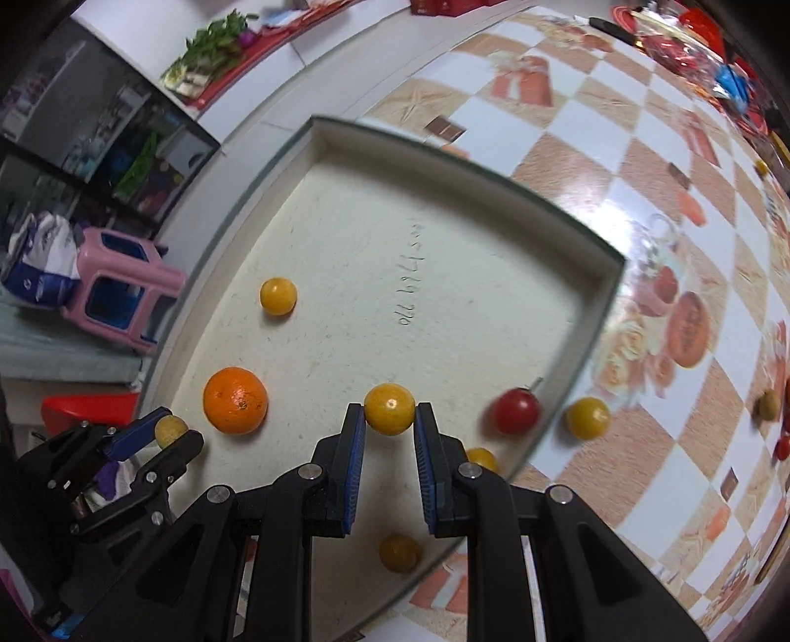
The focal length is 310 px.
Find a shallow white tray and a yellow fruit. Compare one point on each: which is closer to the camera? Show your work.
Shallow white tray: at (437, 277), depth ≈ 16.1 cm
Yellow fruit: at (388, 404), depth ≈ 11.6 cm
Compare the depths: 11.6 < 16.1
Answer: yellow fruit
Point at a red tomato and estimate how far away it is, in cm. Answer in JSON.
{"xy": [517, 411], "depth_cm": 12.8}
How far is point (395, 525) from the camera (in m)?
0.148
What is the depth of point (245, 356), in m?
0.181
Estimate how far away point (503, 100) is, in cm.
17.5
